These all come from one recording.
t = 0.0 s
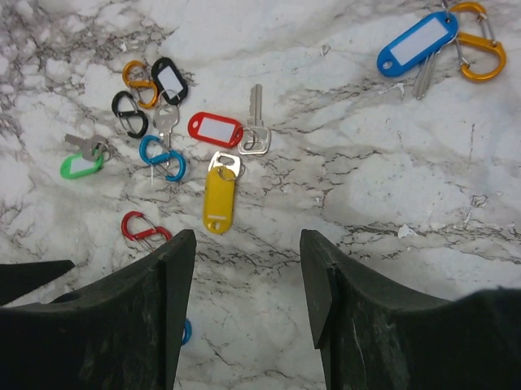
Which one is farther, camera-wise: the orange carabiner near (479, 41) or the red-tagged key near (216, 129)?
red-tagged key
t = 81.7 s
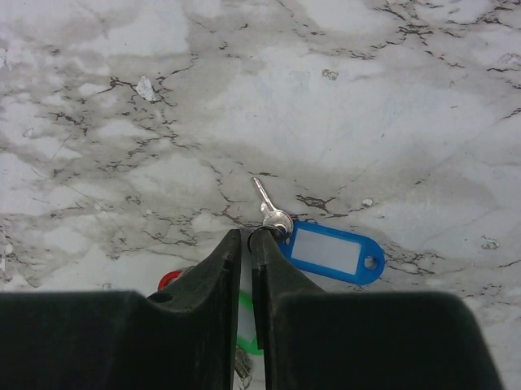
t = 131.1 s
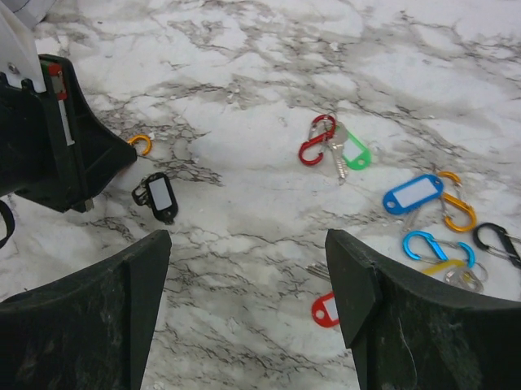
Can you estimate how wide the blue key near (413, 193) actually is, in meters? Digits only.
0.022
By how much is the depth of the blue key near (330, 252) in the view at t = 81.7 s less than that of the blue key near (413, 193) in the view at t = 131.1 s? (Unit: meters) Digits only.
0.104
